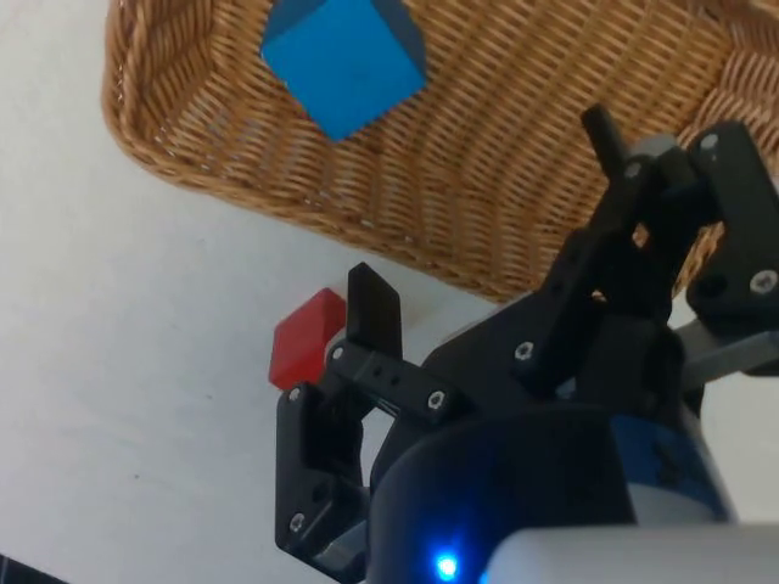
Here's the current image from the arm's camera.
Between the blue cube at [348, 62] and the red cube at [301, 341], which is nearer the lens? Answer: The blue cube
